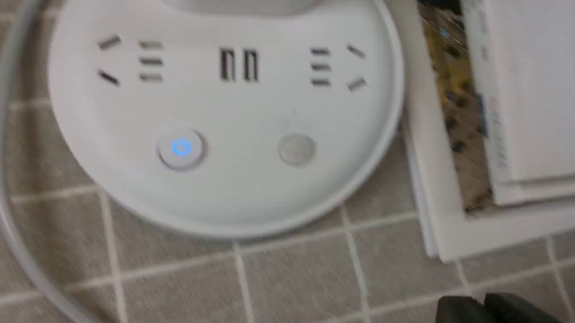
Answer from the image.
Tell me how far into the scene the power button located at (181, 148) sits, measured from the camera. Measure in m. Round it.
0.18
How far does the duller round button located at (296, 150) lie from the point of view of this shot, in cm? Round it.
19
